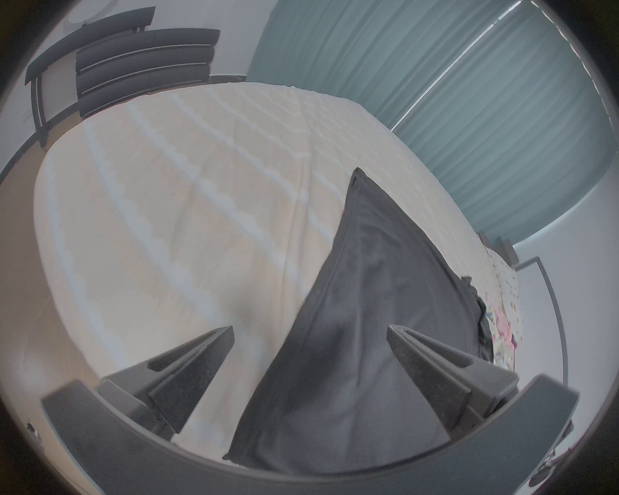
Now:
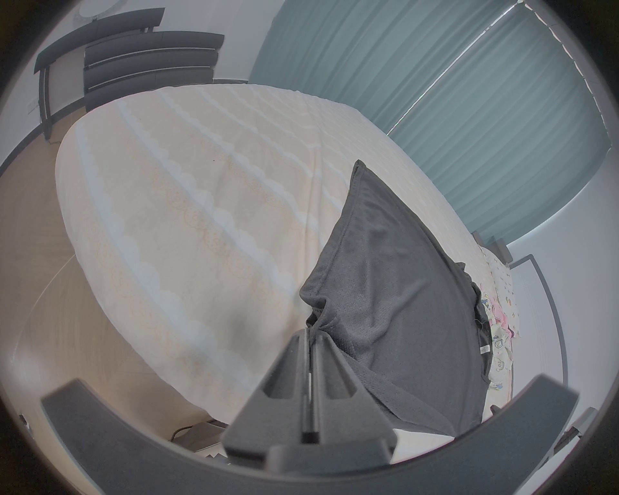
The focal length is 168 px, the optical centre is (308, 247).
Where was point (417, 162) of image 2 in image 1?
[422, 159]
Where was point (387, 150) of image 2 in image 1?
[390, 150]
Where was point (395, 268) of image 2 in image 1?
[391, 309]
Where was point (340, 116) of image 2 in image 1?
[339, 113]
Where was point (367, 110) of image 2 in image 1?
[369, 105]
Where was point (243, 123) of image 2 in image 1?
[218, 134]
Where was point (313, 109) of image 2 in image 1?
[308, 107]
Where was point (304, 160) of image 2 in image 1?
[289, 176]
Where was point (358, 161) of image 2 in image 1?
[356, 170]
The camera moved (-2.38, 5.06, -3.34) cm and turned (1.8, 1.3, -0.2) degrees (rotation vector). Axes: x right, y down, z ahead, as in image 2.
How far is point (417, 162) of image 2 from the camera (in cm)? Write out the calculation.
Same point in image 1: (422, 159)
Lens distortion: too large to triangulate
Depth ≈ 123.4 cm
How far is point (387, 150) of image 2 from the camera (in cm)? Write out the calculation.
Same point in image 1: (390, 150)
Lens distortion: too large to triangulate
Depth ≈ 62.5 cm
